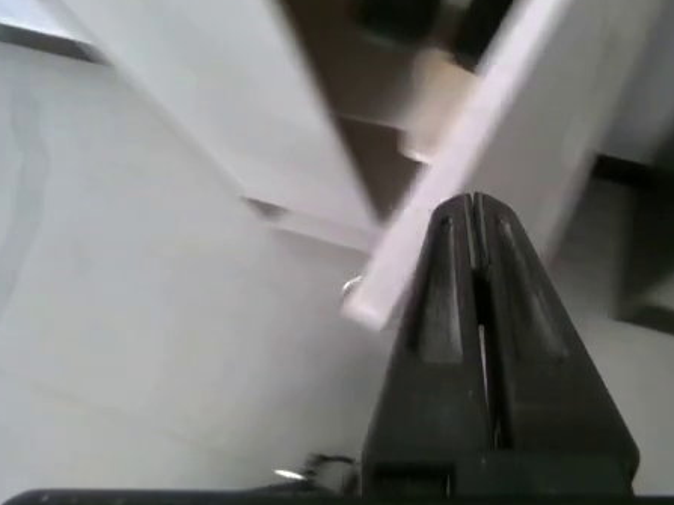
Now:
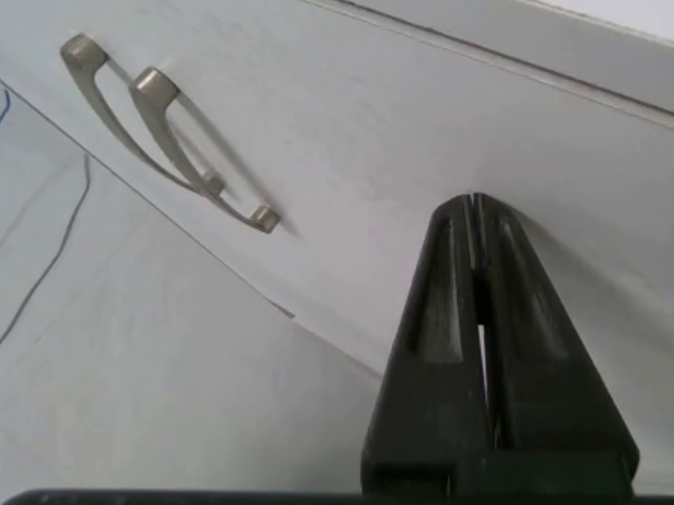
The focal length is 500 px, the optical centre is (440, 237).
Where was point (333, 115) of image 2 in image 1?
out of view
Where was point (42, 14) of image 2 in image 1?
out of view
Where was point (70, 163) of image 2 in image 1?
[16, 135]
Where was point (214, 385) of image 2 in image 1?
[215, 296]
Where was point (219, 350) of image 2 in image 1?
[211, 267]
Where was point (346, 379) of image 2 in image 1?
[334, 265]
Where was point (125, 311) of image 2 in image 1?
[112, 253]
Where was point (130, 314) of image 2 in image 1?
[118, 255]
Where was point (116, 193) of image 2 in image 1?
[73, 153]
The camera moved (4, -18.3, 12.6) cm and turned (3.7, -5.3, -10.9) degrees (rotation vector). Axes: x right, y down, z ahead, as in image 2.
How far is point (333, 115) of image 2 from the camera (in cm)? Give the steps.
Same point in image 1: out of view, so can't triangulate
Depth by eye ~ 16.6 cm
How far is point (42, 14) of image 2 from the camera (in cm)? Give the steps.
Same point in image 1: out of view, so can't triangulate
Depth by eye ~ 22.8 cm
